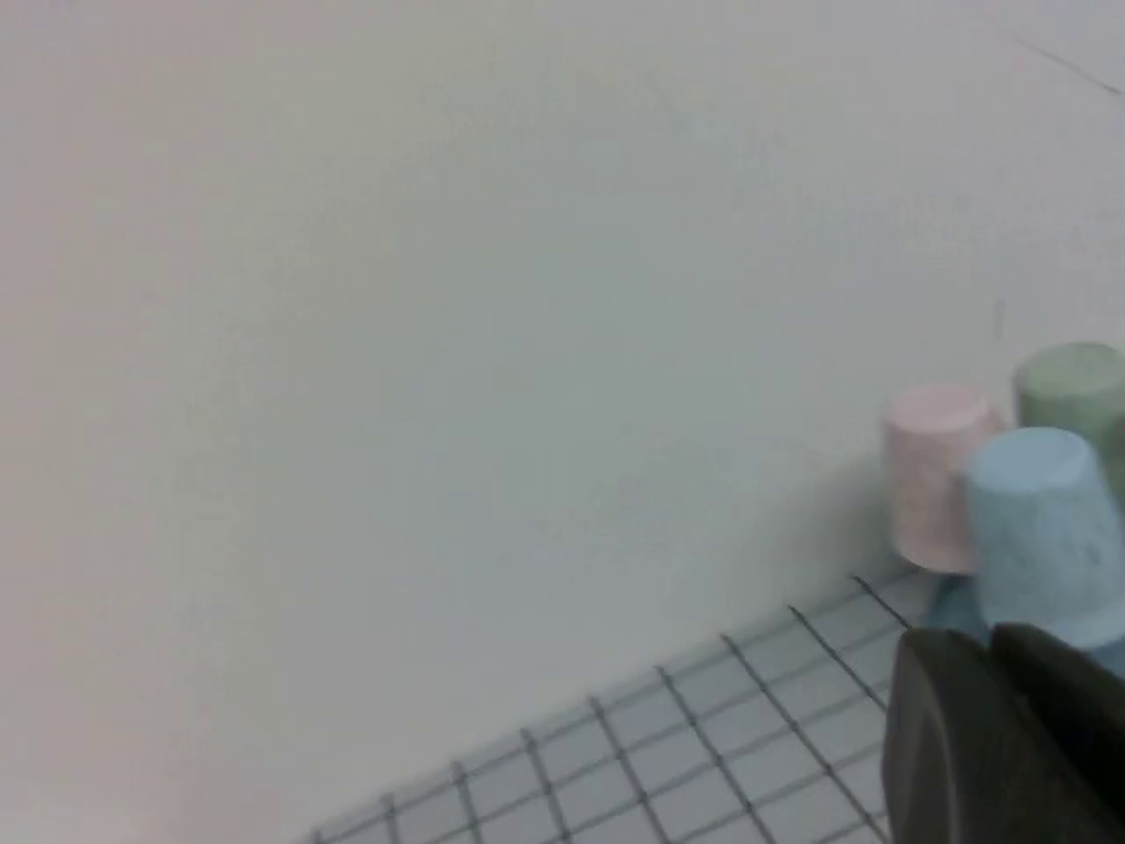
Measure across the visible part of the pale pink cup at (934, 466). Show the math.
Physical size ≈ 10.4 cm
Edge pixels: (915, 563), (952, 384)
Size in pixels = sqrt((952 - 915)^2 + (563 - 384)^2) = 183 px
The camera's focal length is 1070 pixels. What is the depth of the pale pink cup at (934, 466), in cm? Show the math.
Depth = focal length * physical size / size in pixels = 1070 * 10.4 / 183 = 60.8 cm
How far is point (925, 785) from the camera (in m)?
0.101
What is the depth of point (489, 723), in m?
0.699
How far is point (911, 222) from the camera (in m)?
0.666
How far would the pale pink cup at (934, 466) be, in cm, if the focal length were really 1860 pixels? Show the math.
Depth = focal length * physical size / size in pixels = 1860 * 10.4 / 183 = 105.7 cm
